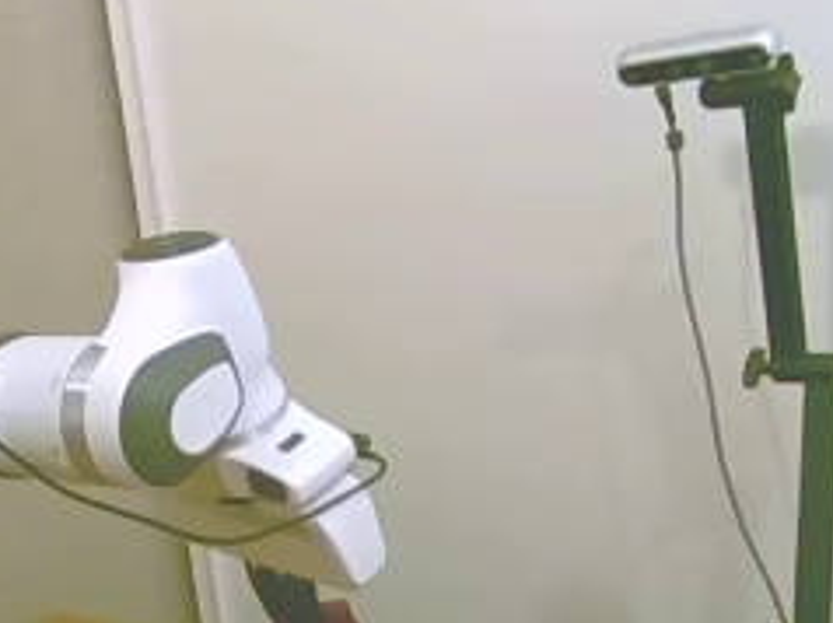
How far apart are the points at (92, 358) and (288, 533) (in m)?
0.201
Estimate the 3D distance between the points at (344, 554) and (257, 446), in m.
0.093
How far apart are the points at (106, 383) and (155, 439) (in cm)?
4.5
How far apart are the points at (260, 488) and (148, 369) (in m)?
0.138
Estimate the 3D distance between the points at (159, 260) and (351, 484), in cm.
19.9
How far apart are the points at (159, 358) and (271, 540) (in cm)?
20.1
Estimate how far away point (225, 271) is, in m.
0.880
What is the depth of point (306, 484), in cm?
89.8
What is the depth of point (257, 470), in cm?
91.0
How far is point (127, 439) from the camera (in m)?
0.818
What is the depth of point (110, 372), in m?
0.826
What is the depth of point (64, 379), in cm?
84.4
